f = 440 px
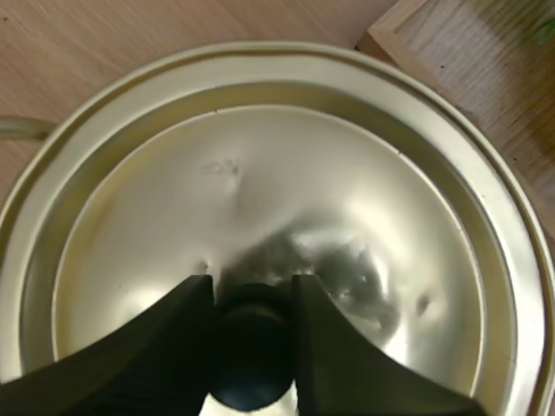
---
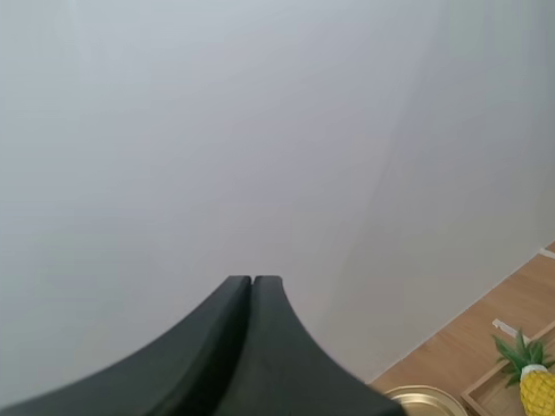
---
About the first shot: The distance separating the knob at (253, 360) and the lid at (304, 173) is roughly 2.3 in.
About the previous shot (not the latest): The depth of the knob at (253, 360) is 4.7 in.
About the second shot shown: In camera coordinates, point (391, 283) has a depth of 27.6 in.
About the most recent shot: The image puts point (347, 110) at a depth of 24.4 in.
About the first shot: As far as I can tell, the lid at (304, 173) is 5.5 in from the camera.
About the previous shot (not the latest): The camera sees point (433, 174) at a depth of 5.4 in.
